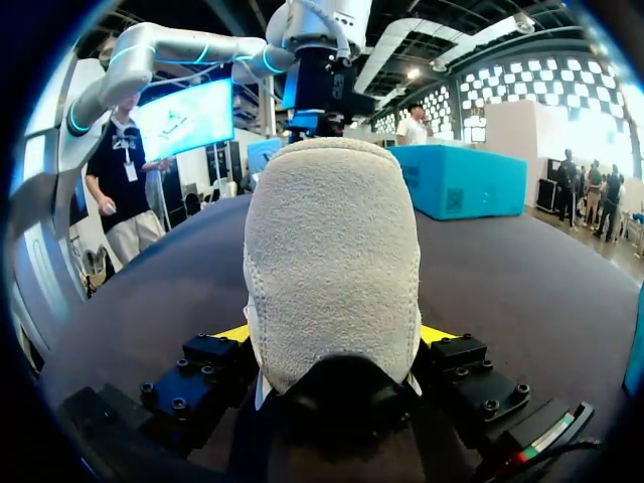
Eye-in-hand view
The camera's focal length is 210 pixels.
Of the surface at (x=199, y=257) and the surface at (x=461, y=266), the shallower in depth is the surface at (x=461, y=266).
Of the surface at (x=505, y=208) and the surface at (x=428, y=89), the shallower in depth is the surface at (x=505, y=208).
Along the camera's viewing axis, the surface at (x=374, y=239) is 3 inches out.
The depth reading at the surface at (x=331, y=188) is 3 inches.
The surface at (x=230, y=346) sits 3 inches from the camera.
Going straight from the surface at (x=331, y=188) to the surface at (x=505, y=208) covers 20 inches.
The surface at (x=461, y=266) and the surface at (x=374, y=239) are 8 inches apart.
